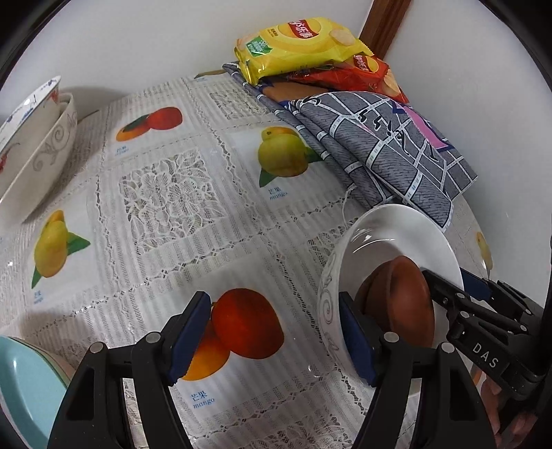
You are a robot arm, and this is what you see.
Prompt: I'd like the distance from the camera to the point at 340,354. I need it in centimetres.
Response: Estimated at 8.6 centimetres.

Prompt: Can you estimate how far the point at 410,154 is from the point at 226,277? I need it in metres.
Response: roughly 0.243 metres

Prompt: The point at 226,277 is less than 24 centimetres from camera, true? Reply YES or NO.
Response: YES

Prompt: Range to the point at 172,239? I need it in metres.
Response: Close to 0.146 metres.

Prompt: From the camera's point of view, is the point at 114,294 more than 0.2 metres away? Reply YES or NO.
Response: NO

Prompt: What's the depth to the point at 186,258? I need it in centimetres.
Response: 14.3 centimetres or so.

